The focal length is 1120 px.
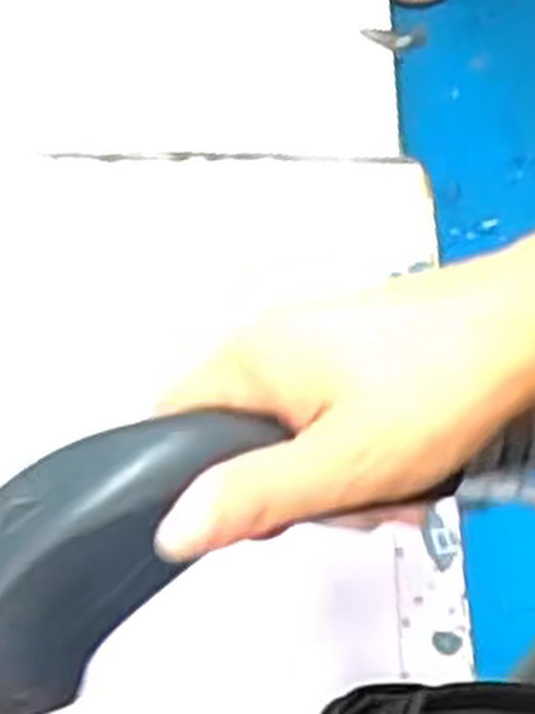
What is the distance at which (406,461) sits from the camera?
0.315 metres

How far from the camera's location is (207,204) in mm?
578

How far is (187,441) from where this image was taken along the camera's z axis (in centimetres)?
32.8

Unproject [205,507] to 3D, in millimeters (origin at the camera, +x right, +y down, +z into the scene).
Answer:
(-17, 42, 312)

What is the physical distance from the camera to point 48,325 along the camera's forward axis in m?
0.602

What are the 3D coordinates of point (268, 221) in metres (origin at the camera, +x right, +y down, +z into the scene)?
(0.000, -0.069, 0.584)

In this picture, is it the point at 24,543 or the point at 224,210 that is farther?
the point at 224,210

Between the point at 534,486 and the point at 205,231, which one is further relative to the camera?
the point at 205,231

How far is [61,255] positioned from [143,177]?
0.201 feet

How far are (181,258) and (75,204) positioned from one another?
6.2cm

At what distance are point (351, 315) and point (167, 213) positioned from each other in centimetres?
25.3

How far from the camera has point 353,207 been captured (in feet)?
1.889

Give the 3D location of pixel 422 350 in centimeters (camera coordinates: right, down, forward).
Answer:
(4.5, -0.2, 33.2)

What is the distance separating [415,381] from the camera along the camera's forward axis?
0.326 meters

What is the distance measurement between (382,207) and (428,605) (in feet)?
0.729

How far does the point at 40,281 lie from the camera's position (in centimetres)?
59.1

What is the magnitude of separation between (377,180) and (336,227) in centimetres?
3.3

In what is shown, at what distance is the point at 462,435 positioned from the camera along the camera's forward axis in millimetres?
319

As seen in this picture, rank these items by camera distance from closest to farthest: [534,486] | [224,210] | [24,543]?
1. [24,543]
2. [534,486]
3. [224,210]

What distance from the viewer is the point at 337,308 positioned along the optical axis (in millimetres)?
348

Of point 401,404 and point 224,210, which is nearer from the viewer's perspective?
point 401,404

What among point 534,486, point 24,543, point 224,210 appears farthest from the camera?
point 224,210

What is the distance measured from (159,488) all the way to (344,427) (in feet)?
0.184
